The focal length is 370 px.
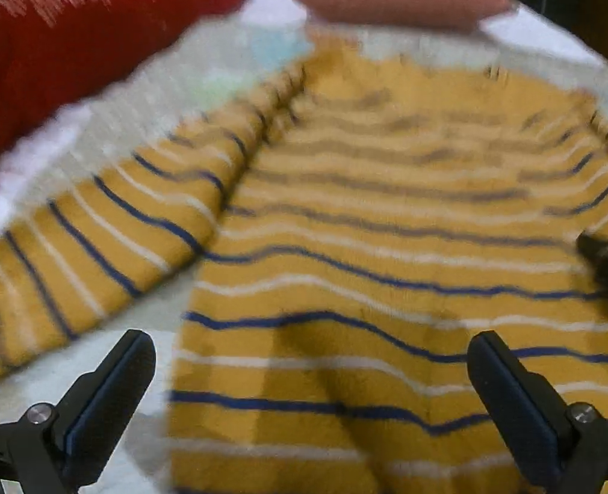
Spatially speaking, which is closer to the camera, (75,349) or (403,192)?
(75,349)

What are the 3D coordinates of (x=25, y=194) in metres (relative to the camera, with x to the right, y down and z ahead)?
(-0.245, -0.042, 0.256)

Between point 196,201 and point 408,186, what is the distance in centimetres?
14.1

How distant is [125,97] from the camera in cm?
37.7

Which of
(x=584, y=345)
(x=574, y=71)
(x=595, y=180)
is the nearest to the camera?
(x=584, y=345)

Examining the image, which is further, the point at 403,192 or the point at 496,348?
the point at 403,192

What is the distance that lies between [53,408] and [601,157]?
13.77 inches

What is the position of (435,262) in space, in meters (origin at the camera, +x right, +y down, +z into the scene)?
(0.072, 0.009, 0.194)

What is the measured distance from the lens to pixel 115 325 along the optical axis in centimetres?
17.2

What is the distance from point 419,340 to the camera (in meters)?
0.158

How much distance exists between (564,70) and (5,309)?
774 mm

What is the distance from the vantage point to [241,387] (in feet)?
0.478

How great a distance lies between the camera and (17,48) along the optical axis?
0.279 meters

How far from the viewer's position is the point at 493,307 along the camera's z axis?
0.558 feet

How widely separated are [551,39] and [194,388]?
3.310 feet

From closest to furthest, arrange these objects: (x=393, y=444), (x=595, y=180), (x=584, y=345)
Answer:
(x=393, y=444), (x=584, y=345), (x=595, y=180)

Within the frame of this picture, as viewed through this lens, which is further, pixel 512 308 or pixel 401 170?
pixel 401 170

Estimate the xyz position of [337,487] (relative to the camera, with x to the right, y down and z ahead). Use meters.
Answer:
(0.012, 0.090, 0.117)

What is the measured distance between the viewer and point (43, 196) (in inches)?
10.05

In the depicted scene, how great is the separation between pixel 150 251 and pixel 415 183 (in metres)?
0.178

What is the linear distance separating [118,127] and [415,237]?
0.302 metres

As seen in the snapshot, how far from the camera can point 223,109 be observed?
31.4cm

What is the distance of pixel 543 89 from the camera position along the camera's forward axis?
1.177ft
